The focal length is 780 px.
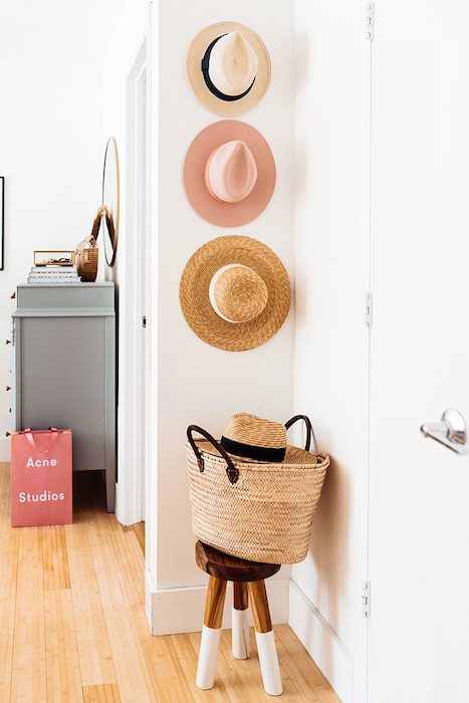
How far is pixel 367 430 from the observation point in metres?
2.02

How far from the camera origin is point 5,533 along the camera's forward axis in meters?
3.65

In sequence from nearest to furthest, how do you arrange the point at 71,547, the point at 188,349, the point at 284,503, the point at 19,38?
the point at 284,503 < the point at 188,349 < the point at 71,547 < the point at 19,38

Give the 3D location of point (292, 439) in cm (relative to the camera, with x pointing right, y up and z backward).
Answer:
(20, -30, -269)

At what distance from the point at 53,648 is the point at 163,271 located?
1.25 metres

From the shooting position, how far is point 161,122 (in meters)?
2.54

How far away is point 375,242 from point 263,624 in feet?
3.64

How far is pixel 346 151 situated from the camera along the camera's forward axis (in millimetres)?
2174

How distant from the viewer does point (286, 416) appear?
2688 millimetres

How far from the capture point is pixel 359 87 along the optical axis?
2.04m

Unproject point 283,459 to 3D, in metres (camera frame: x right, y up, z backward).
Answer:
(0.14, -0.32, -2.29)

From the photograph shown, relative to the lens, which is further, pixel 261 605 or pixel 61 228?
pixel 61 228

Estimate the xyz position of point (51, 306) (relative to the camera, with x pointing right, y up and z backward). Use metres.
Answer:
(-0.92, 0.23, -3.96)

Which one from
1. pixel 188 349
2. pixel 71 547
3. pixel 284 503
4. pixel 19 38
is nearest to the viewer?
pixel 284 503

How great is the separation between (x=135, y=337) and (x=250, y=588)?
1734 mm

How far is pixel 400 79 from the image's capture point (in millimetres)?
1786

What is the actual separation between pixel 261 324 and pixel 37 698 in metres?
1.31

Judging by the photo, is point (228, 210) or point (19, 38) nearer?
point (228, 210)

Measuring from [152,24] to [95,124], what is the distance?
242cm

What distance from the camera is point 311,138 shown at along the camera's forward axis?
249cm

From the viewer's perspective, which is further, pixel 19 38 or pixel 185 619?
pixel 19 38

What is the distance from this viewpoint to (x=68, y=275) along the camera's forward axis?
13.4 feet

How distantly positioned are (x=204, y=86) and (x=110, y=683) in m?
1.86
